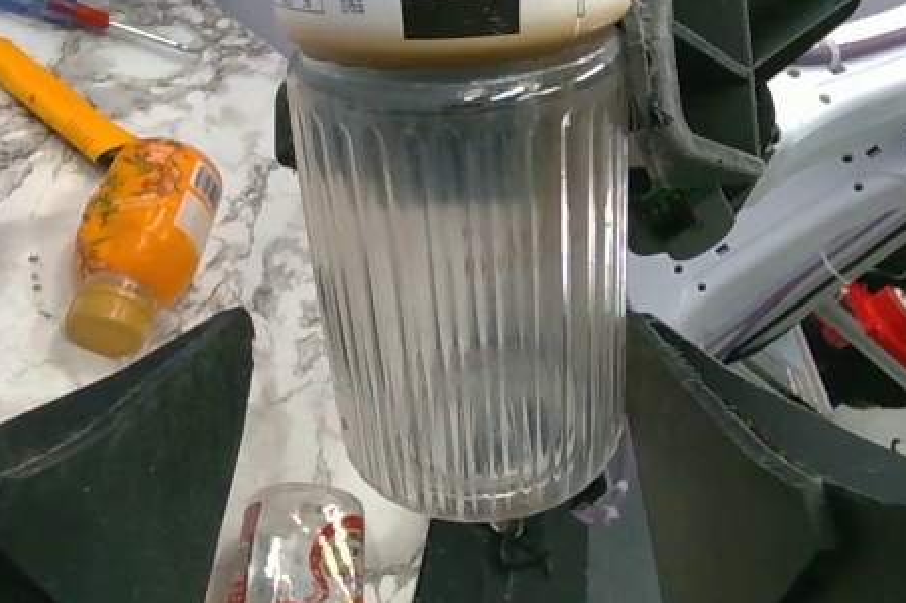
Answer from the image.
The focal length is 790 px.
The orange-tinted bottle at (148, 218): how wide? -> 64 mm
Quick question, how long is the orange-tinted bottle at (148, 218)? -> 122 mm
